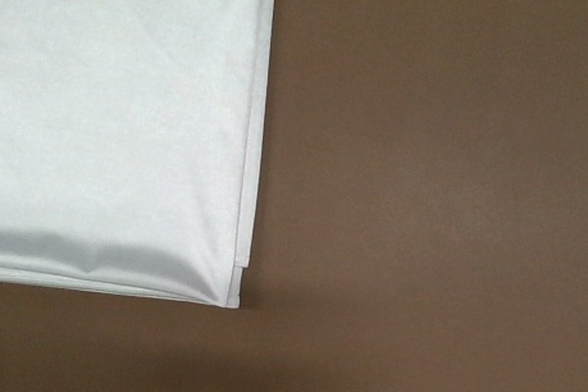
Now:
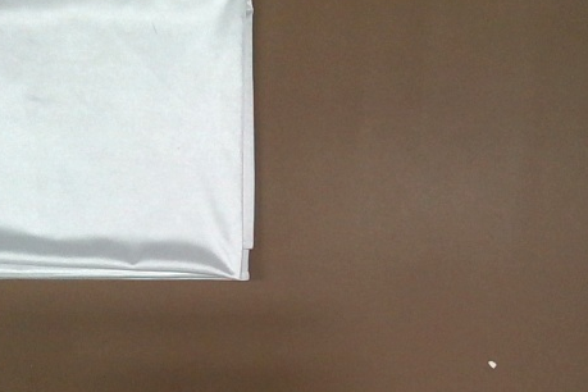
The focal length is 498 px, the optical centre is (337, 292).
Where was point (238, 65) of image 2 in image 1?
[253, 21]
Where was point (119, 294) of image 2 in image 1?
[68, 308]
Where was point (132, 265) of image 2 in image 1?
[85, 273]
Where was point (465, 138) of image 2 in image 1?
[548, 147]
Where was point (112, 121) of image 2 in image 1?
[79, 79]
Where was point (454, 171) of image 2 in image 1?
[528, 189]
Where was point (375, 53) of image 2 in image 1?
[438, 20]
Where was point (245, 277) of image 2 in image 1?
[233, 304]
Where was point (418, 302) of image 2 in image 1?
[460, 360]
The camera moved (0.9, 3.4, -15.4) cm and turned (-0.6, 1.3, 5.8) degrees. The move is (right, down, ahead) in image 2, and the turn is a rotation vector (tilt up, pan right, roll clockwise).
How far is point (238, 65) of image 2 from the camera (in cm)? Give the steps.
Same point in image 1: (253, 21)
Lens distortion: small
Corrected for the turn = (253, 21) rotated by (0.6, -1.3, -5.8) degrees = (213, 23)
Disparity in y = 23 − 65 = -42 px
Pixels from centre = 23 − 292 = -269 px
Depth = (focal length × move down − pixels from centre × move ahead) / disparity = (498 × 3.4 − (-269) × (-15.4)) / (-42) = (1693.2 − 4142.6) / (-42) = -2449.4 / (-42) = 58.3 cm
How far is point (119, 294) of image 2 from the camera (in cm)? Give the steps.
Same point in image 1: (68, 308)
Lens distortion: small
Corrected for the turn = (68, 308) rotated by (0.6, -1.3, -5.8) degrees = (56, 331)
Disparity in x = 56 − 119 = -63 px
Pixels from centre = 56 − 337 = -281 px
Depth = (focal length × move right − pixels from centre × move ahead) / disparity = (498 × 0.9 − (-281) × (-15.4)) / (-63) = (448.2 − 4327.4) / (-63) = -3879.2 / (-63) = 61.6 cm
